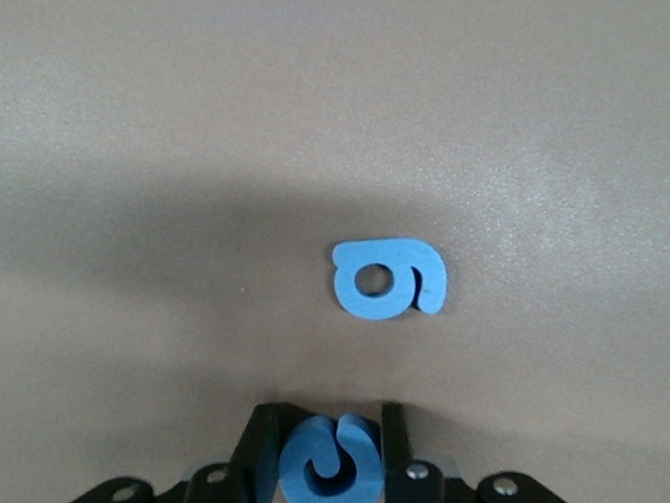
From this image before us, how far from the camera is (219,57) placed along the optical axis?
0.154 metres

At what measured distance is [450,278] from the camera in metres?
0.152

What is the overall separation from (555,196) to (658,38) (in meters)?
0.056

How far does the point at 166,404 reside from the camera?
16.0cm

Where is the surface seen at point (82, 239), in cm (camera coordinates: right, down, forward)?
(-7.8, -0.4, 15.9)

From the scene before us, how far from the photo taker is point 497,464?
0.503ft

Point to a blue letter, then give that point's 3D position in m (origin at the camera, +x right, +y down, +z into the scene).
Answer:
(329, 468), at (-0.002, 0.063, 0.147)

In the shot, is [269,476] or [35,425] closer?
[269,476]

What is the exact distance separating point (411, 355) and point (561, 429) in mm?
52

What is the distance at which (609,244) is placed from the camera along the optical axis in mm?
148

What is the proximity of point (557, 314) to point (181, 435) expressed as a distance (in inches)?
4.80

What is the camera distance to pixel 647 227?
5.77 inches

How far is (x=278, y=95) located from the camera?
0.153m

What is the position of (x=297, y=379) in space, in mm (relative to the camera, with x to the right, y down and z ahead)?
(-11, 40, 157)

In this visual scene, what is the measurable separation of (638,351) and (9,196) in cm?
19.9

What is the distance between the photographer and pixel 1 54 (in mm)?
158
